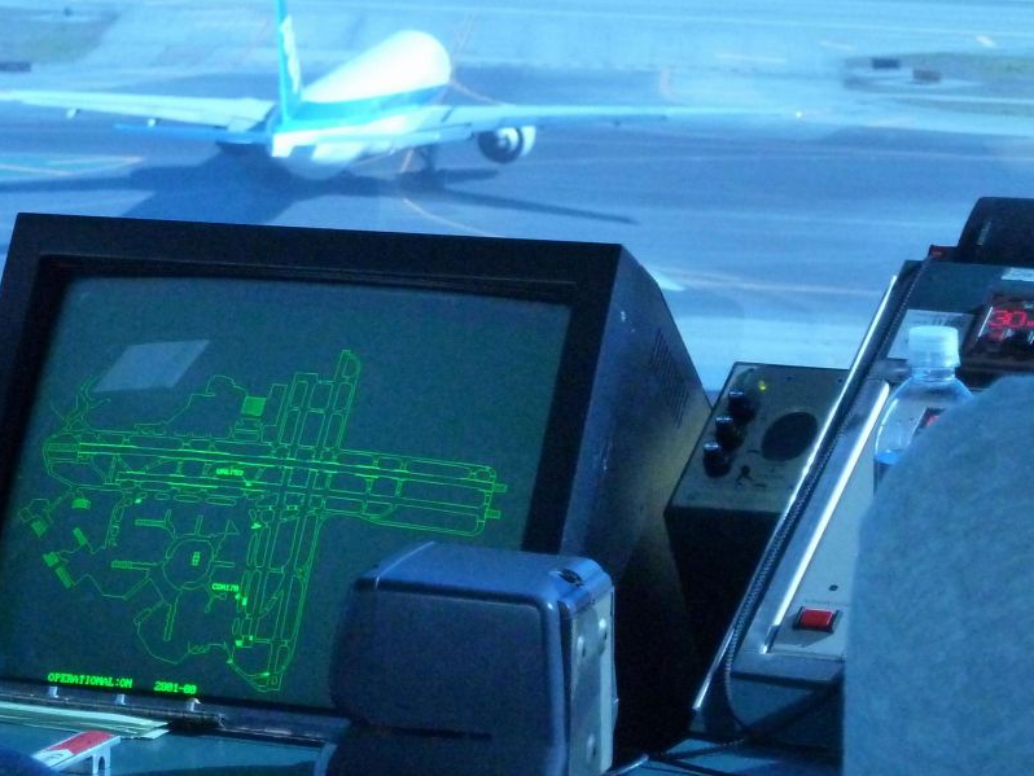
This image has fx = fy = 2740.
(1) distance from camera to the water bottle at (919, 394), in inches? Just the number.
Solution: 79.7
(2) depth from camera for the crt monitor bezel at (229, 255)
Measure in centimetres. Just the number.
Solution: 215.4
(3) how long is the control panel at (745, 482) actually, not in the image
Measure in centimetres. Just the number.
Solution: 23.2
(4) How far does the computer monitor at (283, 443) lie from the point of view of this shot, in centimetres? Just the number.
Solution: 212.3
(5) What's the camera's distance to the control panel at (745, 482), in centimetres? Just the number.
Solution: 211.7
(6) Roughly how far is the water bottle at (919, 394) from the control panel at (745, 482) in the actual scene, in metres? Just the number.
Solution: 0.166
